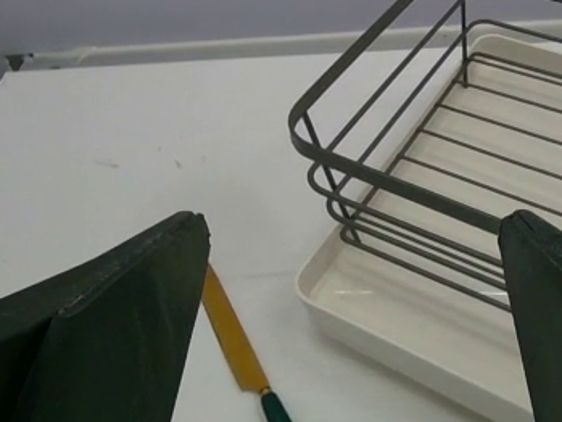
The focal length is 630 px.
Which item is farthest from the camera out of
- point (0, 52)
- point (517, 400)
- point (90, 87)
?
point (0, 52)

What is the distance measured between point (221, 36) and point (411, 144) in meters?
0.28

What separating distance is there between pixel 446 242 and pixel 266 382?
5.08 inches

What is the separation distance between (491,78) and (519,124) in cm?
5.7

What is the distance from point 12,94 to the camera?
0.58m

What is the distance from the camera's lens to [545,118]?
43.8cm

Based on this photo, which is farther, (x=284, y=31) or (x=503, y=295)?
(x=284, y=31)

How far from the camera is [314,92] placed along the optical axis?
12.63 inches

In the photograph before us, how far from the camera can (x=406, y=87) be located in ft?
1.65

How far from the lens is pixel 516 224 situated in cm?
13.4

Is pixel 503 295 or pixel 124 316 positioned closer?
pixel 124 316

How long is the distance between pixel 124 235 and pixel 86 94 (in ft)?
0.58

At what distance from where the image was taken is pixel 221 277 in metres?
0.42

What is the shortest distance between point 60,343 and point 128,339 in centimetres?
2.2

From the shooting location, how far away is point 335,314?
34.2 centimetres

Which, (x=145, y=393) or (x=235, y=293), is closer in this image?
(x=145, y=393)

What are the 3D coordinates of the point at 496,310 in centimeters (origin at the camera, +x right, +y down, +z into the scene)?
(12.3, 5.7, 35.1)

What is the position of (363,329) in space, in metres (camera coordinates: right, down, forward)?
(0.044, 0.062, 0.335)

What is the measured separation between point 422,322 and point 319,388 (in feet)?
0.22

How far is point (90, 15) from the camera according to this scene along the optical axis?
0.61 m

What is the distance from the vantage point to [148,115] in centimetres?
54.1

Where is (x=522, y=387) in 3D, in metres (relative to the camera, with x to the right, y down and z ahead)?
(0.126, 0.092, 0.322)

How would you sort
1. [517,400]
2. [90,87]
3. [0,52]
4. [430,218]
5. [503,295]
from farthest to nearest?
[0,52]
[90,87]
[430,218]
[503,295]
[517,400]
